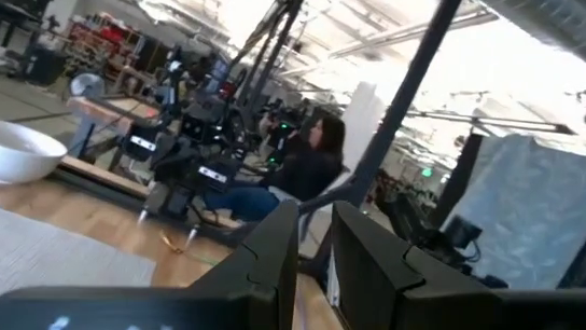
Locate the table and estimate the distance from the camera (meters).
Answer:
(184, 250), 0.662 meters

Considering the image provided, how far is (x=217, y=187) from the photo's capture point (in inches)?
22.64

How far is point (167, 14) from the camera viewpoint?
14.019 ft

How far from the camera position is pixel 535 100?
142.39 inches

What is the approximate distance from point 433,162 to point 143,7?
4.017m

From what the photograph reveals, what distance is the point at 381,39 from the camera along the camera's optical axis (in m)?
4.202

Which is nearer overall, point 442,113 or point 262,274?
point 262,274

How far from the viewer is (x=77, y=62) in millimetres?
4102

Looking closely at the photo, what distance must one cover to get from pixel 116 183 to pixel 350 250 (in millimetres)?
792

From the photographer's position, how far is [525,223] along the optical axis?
0.926 m

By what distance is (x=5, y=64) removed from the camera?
3695 millimetres

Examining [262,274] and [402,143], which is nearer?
[262,274]

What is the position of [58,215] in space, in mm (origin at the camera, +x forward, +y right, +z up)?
(565, -385, -82)

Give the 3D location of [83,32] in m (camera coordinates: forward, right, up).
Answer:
(4.116, -2.528, 1.591)

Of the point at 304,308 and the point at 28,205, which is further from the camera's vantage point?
the point at 304,308

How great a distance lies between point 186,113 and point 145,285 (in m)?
0.269

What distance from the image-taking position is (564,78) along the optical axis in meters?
3.063

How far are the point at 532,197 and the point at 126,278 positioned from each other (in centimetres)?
100.5
